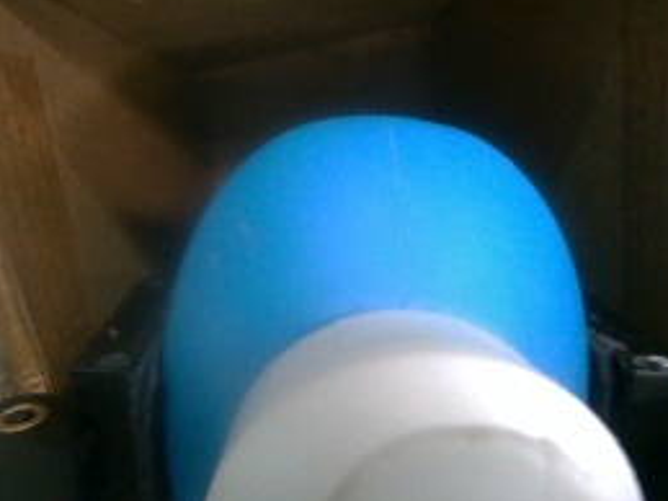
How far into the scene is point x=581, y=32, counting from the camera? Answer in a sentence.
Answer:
Point x=581, y=32 sits about 11 centimeters away.
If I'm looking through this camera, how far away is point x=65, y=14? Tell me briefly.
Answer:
Maybe 10 centimeters.
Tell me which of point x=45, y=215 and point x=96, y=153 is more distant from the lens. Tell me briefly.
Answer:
Looks like point x=96, y=153.
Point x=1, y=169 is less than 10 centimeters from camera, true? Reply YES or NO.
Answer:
YES
